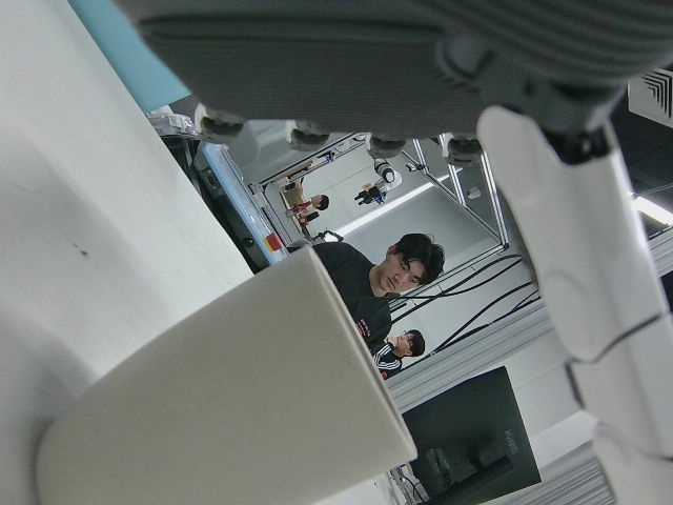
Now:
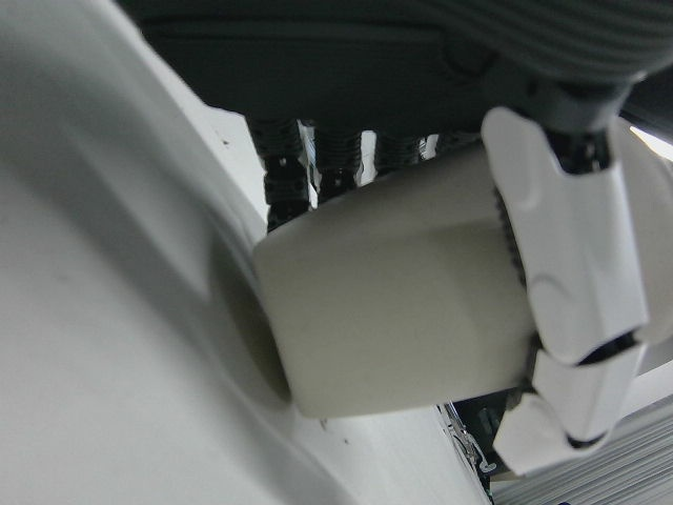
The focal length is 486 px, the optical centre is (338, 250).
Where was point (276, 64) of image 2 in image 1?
on the gripper
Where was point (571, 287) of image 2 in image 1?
moved
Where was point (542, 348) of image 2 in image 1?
on the gripper
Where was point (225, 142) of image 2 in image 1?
[87, 250]
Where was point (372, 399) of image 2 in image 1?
out of view
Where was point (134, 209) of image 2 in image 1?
out of view
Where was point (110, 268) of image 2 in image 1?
out of view
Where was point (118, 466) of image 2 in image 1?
out of view
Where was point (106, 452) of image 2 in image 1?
out of view
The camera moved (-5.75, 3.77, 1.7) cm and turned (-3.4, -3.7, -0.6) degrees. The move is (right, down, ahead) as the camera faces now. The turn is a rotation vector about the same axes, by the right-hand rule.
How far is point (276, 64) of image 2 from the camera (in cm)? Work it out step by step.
Same point in image 1: it moves with the camera, so can't triangulate
Depth by eye ≈ 8.5 cm
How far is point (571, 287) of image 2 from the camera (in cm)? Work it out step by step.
Same point in image 1: it moved, so can't triangulate
Depth by eye ≈ 7.8 cm
